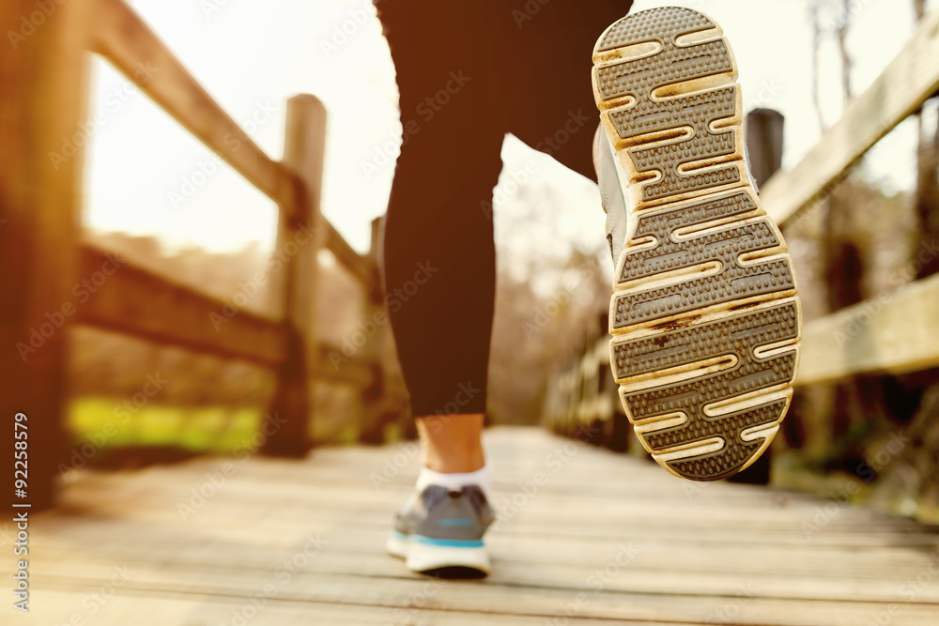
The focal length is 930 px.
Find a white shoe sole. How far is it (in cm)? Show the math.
Location: (437, 555)
Opposite edges: (386, 546), (488, 562)
Span in the image = sqrt((488 - 386)^2 + (562 - 546)^2) = 103 px
True span ≈ 10.6 cm
Distance from the camera = focal length * true span / span in the image = 930 * 10.6 / 103 = 95.7 cm
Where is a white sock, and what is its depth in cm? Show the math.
Location: (456, 479)
Opposite edges: (417, 478), (491, 480)
Span in the image = sqrt((491 - 417)^2 + (480 - 478)^2) = 74 px
True span ≈ 8.0 cm
Distance from the camera = focal length * true span / span in the image = 930 * 8.0 / 74 = 100.5 cm
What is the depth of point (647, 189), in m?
0.803
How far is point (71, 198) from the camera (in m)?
1.104
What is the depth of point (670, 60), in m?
0.819
